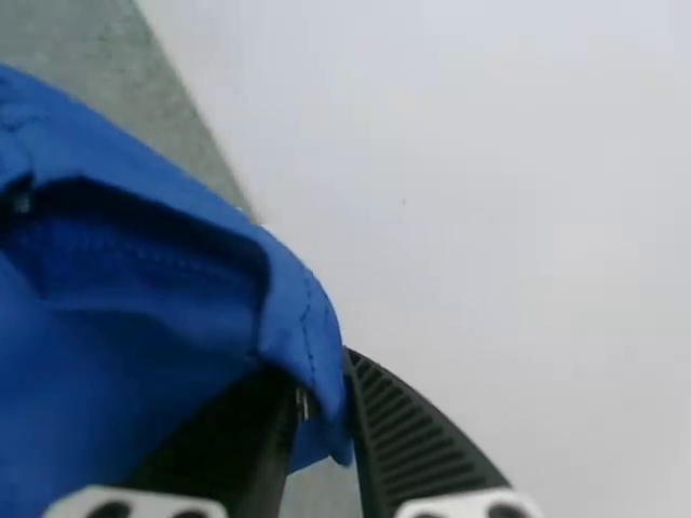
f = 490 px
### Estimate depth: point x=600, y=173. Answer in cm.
33.8 cm

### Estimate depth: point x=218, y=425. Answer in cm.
9.7 cm

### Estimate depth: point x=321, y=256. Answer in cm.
42.3 cm

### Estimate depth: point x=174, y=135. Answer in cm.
36.4 cm

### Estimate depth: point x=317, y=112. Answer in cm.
36.8 cm

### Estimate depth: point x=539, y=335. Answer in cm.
39.9 cm

